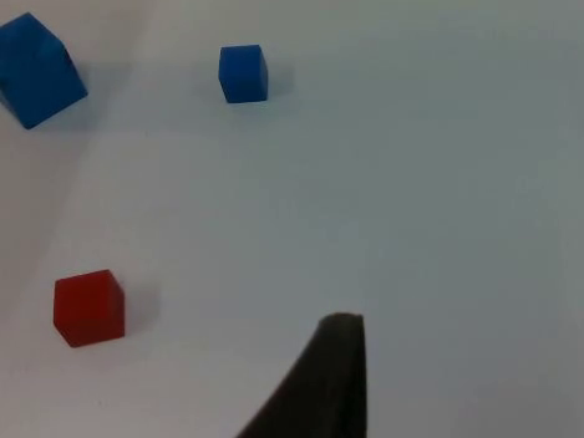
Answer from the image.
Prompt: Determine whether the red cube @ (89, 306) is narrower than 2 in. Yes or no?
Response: Yes

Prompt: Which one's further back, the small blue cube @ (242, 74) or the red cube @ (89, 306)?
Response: It's the small blue cube.

